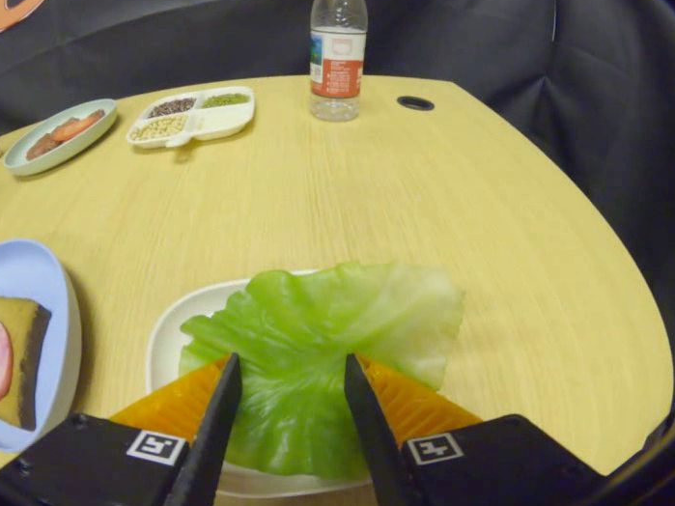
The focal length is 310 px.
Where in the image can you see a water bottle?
(338,42)

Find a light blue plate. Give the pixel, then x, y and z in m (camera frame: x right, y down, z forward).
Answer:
(50,283), at (-0.216, 0.033, 0.159)

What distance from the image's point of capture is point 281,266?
0.214 metres

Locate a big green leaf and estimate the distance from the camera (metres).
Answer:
(316, 340), 0.158 metres

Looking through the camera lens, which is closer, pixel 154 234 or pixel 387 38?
pixel 154 234

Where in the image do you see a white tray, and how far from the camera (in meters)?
(161, 345), 0.154 meters

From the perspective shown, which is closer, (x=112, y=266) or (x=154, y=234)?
(x=112, y=266)

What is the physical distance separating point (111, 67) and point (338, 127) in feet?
1.895

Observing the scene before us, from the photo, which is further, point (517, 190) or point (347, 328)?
point (517, 190)

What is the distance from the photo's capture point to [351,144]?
324 millimetres

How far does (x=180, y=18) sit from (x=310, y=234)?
0.624 m

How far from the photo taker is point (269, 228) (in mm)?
236

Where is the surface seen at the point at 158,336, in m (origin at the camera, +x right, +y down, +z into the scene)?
(-0.104, 0.060, 0.157)

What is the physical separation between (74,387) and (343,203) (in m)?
0.258

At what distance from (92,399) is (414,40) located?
867mm

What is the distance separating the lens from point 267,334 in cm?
15.8

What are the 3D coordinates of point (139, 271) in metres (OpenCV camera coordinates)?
(-0.146, 0.019, 0.198)

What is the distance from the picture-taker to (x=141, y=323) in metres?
0.172

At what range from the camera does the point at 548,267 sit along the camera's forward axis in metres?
0.224

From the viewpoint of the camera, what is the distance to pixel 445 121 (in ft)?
1.268

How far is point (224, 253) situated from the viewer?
21.7cm
